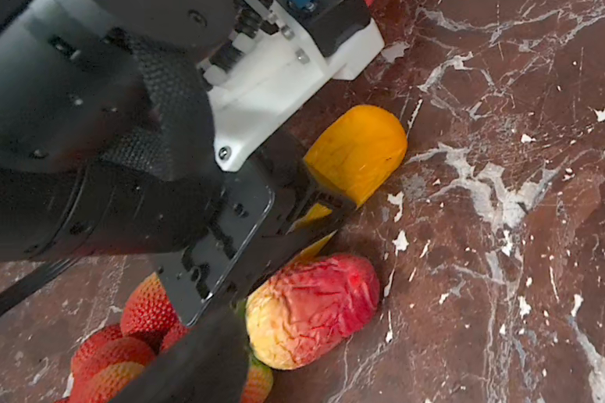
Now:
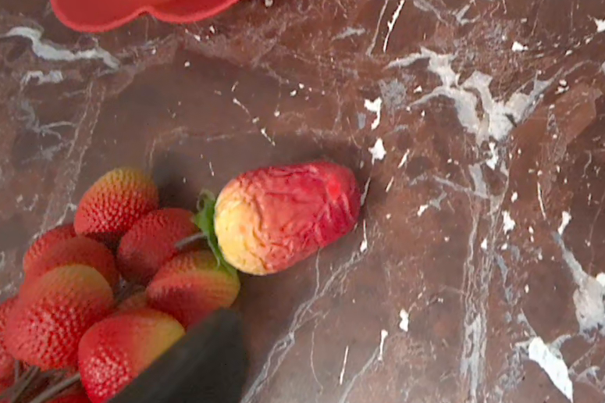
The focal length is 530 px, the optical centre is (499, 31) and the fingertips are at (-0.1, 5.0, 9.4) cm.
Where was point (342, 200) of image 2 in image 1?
[362, 289]
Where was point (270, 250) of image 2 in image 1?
[298, 342]
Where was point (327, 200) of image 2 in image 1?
[348, 290]
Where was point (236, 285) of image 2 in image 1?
[268, 381]
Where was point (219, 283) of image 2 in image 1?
[253, 379]
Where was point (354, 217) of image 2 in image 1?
[374, 306]
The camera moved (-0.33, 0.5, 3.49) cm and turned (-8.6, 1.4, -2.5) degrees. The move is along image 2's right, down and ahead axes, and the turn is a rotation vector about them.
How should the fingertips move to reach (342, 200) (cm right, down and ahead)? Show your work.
Same point in image 1: (362, 289)
Lens distortion: small
With the camera's turn undone = (362, 289) rotated by (8.6, -1.4, 2.5) degrees = (347, 192)
Parallax in y = 192 - 200 = -8 px, too small to triangulate
Estimated depth: about 26.8 cm
Right of the camera: about -8.0 cm
Down from the camera: about 8.0 cm
Offset = (right, down, depth) - fingertips = (-8.0, 8.0, 26.8) - (-0.1, 5.0, 9.4) = (-7.9, 3.0, 17.4) cm
Between the fingers? no
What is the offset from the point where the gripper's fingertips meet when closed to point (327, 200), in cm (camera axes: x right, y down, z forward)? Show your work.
Same point in image 1: (348, 290)
Lens distortion: small
With the camera's turn undone = (348, 290) rotated by (8.6, -1.4, 2.5) degrees = (334, 192)
Parallax in y = 192 - 200 = -8 px, too small to triangulate
Estimated depth: about 26.5 cm
Right of the camera: about -8.6 cm
Down from the camera: about 7.9 cm
Offset = (right, down, depth) - fingertips = (-8.6, 7.9, 26.5) - (-0.1, 5.0, 9.4) = (-8.5, 2.9, 17.1) cm
Between the fingers? no
